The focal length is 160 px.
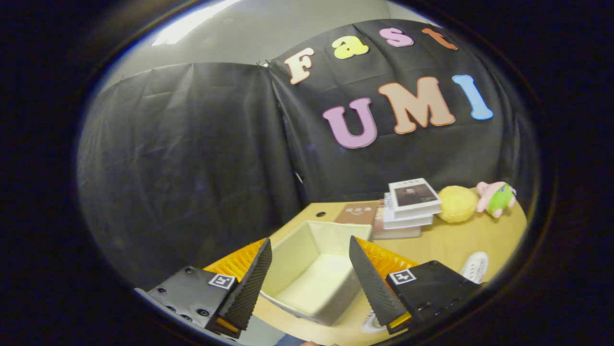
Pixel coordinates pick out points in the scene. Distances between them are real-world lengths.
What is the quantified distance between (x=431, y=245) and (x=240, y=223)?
0.90m

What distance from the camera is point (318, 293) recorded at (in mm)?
308

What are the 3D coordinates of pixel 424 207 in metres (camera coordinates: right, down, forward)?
(0.363, 0.104, 0.406)

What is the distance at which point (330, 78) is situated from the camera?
34.49 inches

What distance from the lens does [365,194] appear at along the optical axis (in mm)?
1057

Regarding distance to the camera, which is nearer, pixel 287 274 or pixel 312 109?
pixel 287 274

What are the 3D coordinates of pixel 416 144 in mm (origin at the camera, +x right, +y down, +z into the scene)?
(611, -232, 755)

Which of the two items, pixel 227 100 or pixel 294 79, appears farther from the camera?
pixel 294 79

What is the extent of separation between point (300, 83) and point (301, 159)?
0.70 m

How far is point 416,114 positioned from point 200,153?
1.23m

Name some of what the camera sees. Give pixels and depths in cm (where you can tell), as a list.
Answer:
- wooden table [451, 240]
- storage box [293, 250]: 38.4 cm
- yellow plush ball [456, 204]
- brown book [357, 213]: 66.8 cm
- white shoe [475, 265]

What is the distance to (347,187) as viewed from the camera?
3.646ft

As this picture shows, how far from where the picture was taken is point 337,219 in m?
0.67

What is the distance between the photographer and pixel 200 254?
568 millimetres

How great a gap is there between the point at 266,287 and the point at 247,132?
37.35 inches

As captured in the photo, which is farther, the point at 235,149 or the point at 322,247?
the point at 235,149

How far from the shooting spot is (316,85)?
0.95 meters

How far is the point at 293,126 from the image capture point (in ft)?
3.66
